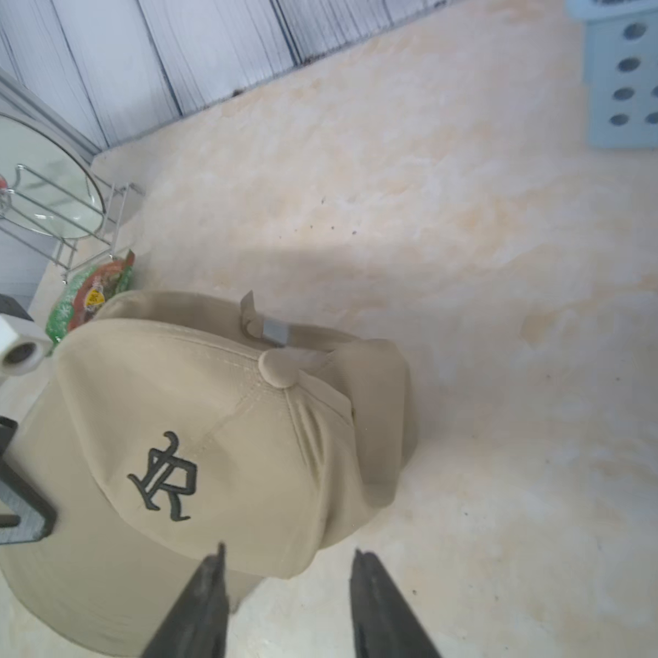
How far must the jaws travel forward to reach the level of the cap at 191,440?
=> 7.3 centimeters
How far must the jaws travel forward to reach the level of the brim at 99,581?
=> 7.4 centimeters
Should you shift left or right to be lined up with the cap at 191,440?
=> Left
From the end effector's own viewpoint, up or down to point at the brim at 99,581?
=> Down
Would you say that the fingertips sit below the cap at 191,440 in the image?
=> Yes
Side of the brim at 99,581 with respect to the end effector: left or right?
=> Left
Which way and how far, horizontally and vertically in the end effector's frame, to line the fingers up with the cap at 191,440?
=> Left: 4.8 centimeters, then down: 2.3 centimeters
